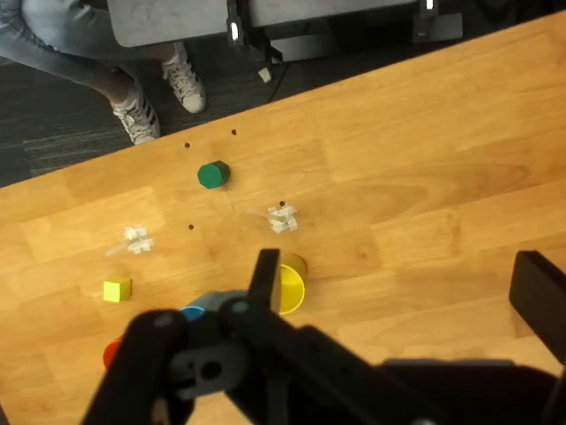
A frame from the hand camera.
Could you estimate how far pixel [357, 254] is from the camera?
It's about 66.9 cm away.

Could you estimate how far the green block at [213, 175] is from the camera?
It's about 65.1 cm away.

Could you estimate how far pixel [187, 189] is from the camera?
It's about 70.8 cm away.

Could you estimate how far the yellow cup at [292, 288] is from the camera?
It's about 66.6 cm away.

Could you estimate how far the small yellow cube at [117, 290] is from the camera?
It's about 74.4 cm away.

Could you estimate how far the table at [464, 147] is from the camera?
It's about 59.9 cm away.

